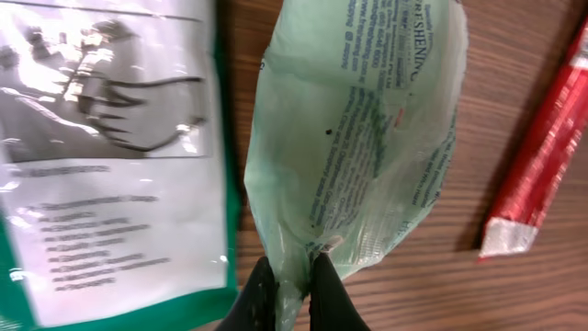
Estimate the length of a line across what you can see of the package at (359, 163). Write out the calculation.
Actual span ≈ 6.3 cm
Edge pixels: (250, 148), (444, 175)
Span in pixels = √((444 − 250)² + (175 − 148)²) = 196 px
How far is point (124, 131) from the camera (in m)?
0.082
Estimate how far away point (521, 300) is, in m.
0.228
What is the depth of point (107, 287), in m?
0.099
